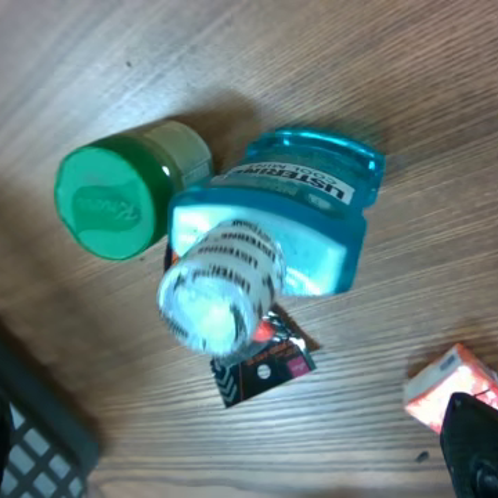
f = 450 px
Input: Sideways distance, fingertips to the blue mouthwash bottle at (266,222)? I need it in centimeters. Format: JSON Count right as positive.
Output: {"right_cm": 1.3}
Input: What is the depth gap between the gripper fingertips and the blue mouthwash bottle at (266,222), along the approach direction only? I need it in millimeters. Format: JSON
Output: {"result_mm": 73}
